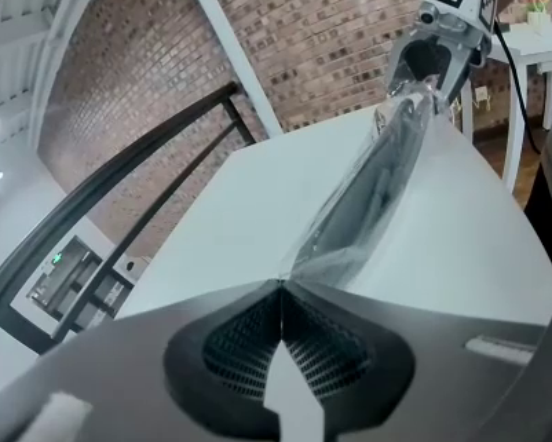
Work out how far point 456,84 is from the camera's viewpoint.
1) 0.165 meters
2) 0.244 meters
1
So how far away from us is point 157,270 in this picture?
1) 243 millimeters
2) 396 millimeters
2
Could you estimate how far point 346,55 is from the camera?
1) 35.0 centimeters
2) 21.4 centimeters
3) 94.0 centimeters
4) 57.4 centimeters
3
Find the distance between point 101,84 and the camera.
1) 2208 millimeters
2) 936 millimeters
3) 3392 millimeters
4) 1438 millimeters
4
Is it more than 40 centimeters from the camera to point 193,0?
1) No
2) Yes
2
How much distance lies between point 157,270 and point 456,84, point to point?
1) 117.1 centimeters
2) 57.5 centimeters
2
